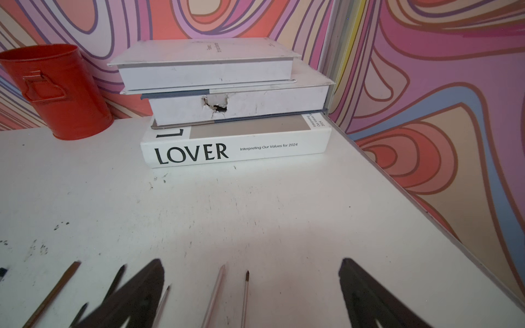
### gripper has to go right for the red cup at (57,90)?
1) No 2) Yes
1) No

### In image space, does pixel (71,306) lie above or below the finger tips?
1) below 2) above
1) below

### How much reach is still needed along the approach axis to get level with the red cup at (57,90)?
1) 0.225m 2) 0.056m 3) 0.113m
1) 0.225m

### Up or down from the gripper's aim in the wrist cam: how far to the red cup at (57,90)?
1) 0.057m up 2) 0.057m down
1) 0.057m up

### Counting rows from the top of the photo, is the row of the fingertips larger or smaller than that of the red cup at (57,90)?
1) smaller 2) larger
2) larger

